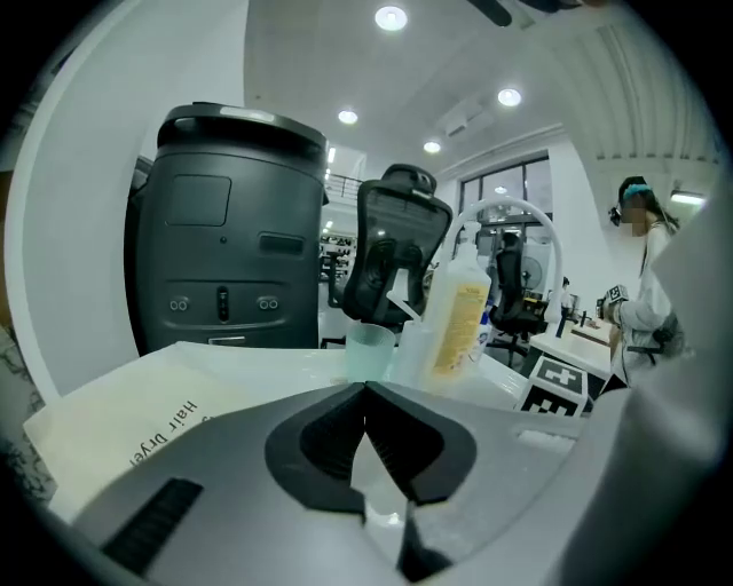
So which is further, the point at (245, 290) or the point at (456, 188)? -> point at (456, 188)
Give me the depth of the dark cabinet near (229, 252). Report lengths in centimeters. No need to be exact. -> 34
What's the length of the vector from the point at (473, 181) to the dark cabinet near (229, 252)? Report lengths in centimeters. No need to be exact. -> 729
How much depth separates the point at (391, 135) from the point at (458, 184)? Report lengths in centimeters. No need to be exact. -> 129
